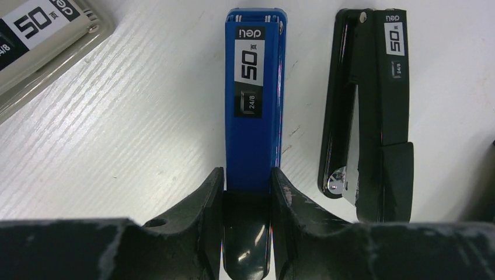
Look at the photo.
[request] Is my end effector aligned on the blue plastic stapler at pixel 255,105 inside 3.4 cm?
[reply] No
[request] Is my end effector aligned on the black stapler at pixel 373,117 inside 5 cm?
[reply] No
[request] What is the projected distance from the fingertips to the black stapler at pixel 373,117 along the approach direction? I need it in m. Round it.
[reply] Around 0.03 m forward.
